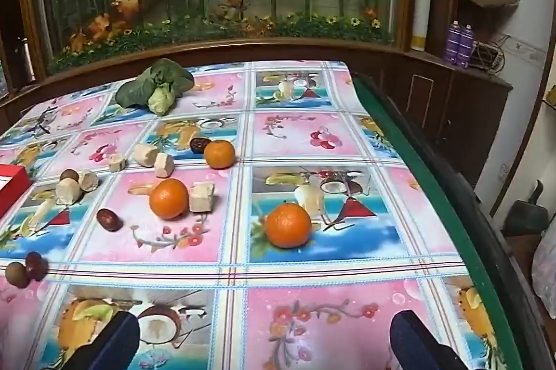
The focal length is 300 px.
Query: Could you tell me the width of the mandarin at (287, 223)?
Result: 3.3 centimetres
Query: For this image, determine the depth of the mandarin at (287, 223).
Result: 20.1 centimetres
